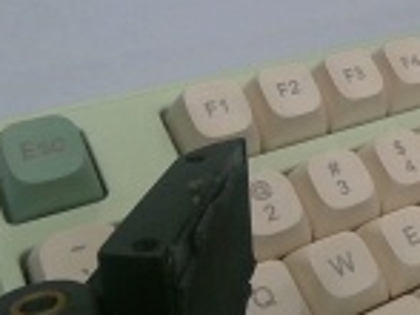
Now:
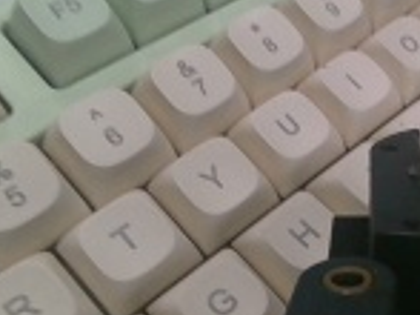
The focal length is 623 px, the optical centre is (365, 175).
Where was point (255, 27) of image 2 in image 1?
out of view
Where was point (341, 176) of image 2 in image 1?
out of view
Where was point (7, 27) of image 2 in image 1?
out of view
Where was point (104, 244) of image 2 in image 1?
out of view
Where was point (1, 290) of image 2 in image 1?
out of view
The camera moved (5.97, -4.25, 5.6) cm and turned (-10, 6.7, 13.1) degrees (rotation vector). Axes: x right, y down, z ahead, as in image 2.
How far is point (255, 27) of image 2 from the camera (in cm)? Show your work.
In image 1: out of view, so can't triangulate
Estimated depth ~ 13.1 cm
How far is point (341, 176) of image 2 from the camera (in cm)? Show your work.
In image 1: out of view, so can't triangulate
Estimated depth ~ 12.1 cm
